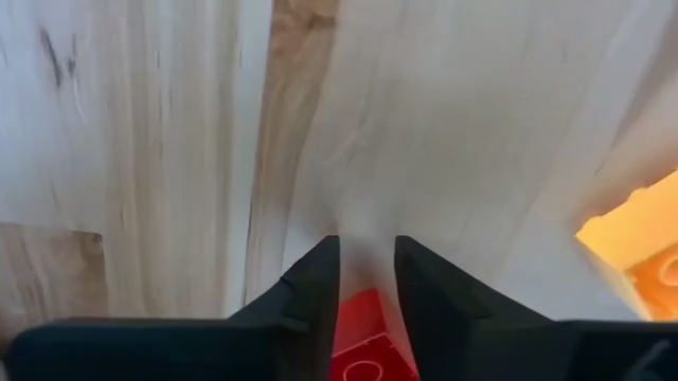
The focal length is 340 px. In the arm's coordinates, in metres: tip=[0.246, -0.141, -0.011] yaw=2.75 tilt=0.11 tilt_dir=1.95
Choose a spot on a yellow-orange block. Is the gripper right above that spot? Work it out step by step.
Yellow-orange block: at (629, 237)
Where the gripper would land: (369, 241)
Gap right in the image ≈ 0.074 m
Gap up in the image ≈ 0.009 m
Image right, in the arm's axes = (cos(yaw), sin(yaw)) = (cos(2.75), sin(2.75)) = (-0.924, 0.382)
Image up, in the arm's axes = (-sin(yaw), cos(yaw)) = (-0.382, -0.924)
Move = gap right × image right + gap up × image up = 0.074 × (-0.924, 0.382) + 0.009 × (-0.382, -0.924) = (-0.072, 0.020) m
Goal = tip + move = (0.246, -0.141) + (-0.072, 0.020) = (0.174, -0.121) m
Distance to move = √((-0.072)² + 0.020²) = 0.075 m
Lined up (within 0.02 m)? 0.075 ≥ 0.02, so no
